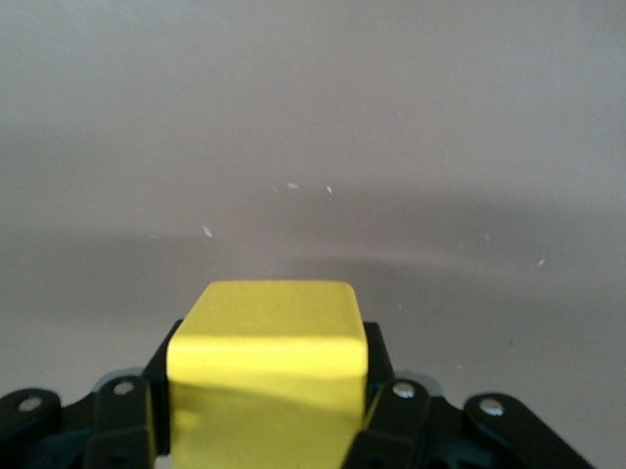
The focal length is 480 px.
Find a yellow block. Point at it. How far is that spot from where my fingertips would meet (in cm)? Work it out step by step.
Where the fingertips would meet: at (280, 348), depth ≈ 16.4 cm
Yellow block: at (268, 354), depth ≈ 11.8 cm
Forward = object depth - fingertip depth = 11.8 - 16.4 = -4.6 cm
Right of the fingertips ≈ 0.0 cm
Down from the fingertips ≈ -1.5 cm
Straight-line distance = √(forward² + right² + down²) = √((-4.6)² + 0.0² + (-1.5)²) = 4.8 cm
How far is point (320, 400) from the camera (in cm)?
11.9
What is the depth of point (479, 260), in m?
0.277
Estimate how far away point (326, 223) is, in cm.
27.1
